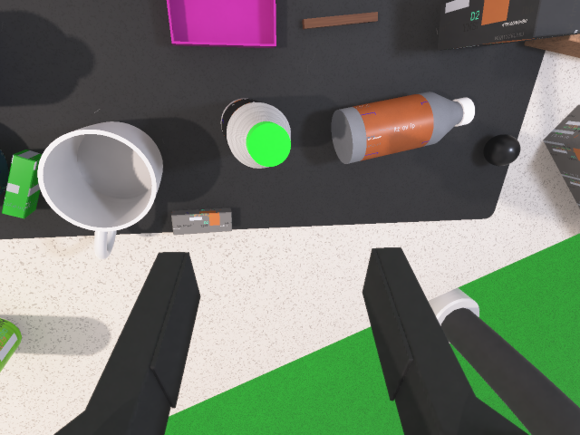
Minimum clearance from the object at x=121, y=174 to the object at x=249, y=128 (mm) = 65
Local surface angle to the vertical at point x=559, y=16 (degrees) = 90
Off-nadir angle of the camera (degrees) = 27
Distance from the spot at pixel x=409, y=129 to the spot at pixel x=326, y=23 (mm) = 134
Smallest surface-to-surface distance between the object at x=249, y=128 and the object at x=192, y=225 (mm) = 69
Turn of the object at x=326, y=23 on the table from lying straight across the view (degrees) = 7
